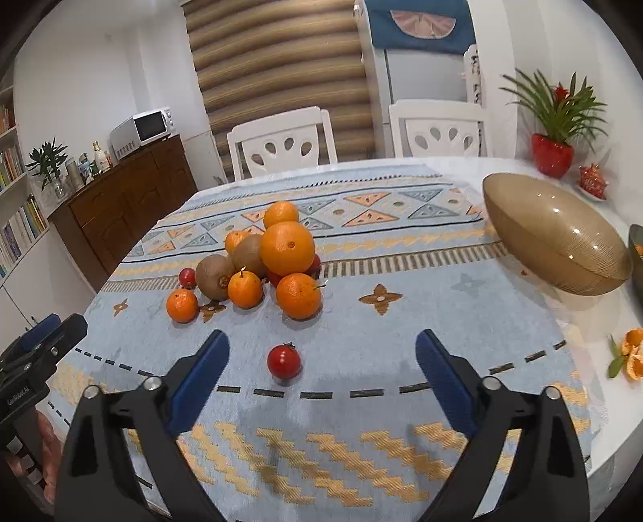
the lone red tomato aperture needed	28 millimeters
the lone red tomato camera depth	187 millimeters
